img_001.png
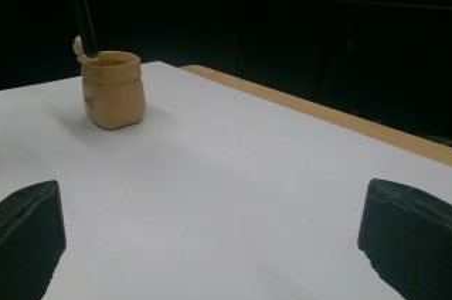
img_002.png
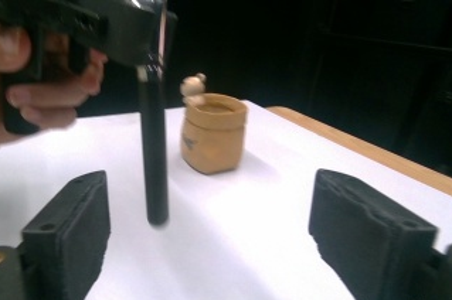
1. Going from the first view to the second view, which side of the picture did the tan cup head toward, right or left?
right
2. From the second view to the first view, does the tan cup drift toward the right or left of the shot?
left
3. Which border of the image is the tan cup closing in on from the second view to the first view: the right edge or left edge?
left edge
